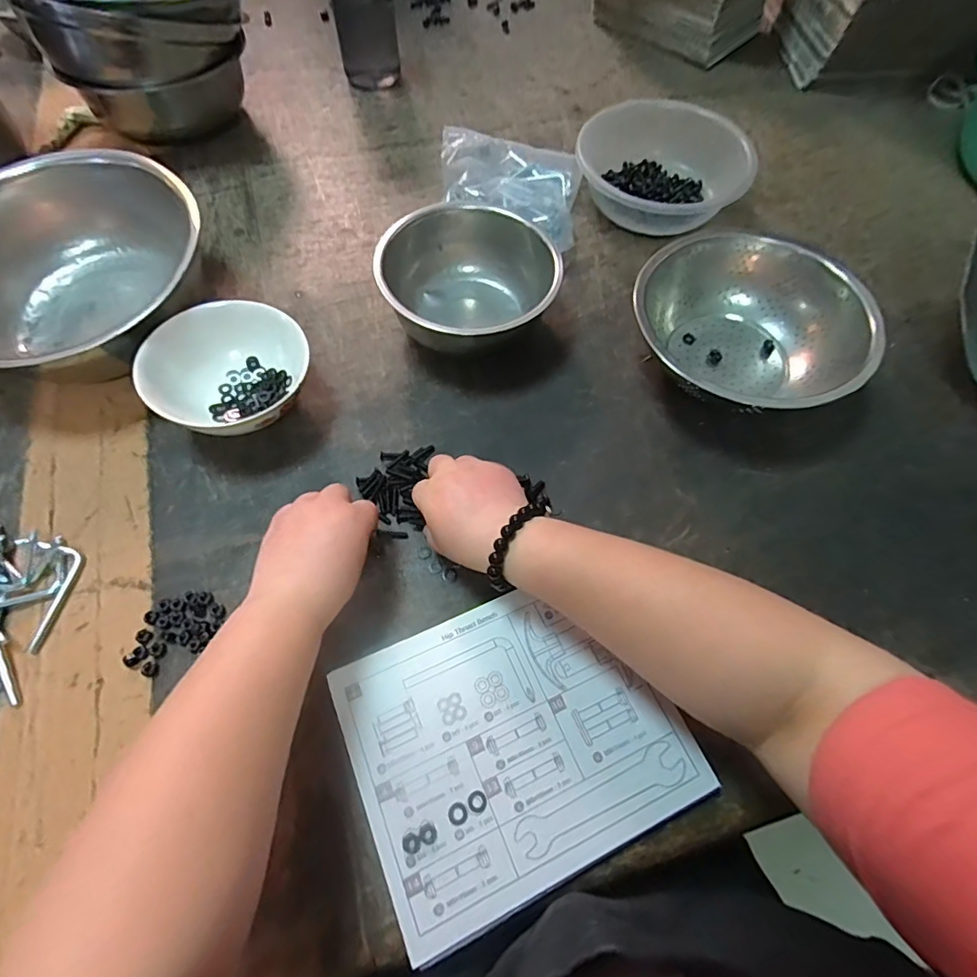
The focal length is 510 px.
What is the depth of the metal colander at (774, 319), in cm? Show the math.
Endpoints: (632, 293), (885, 350)
Real span ≈ 24.2 cm
Span in pixels = sqrt((885 - 632)^2 + (350 - 293)^2) = 259 px
Depth = focal length * real span / span in pixels = 510 * 24.2 / 259 = 47.7 cm
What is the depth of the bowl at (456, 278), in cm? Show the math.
Endpoints: (372, 275), (563, 275)
Real span ≈ 18.3 cm
Span in pixels = 563 - 372 = 191 px
Depth = focal length * real span / span in pixels = 510 * 18.3 / 191 = 48.9 cm
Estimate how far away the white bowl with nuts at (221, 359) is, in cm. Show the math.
Endpoints: (132, 367), (309, 367)
Real span ≈ 15.4 cm
Span in pixels = 309 - 132 = 177 px
Depth = focal length * real span / span in pixels = 510 * 15.4 / 177 = 44.4 cm
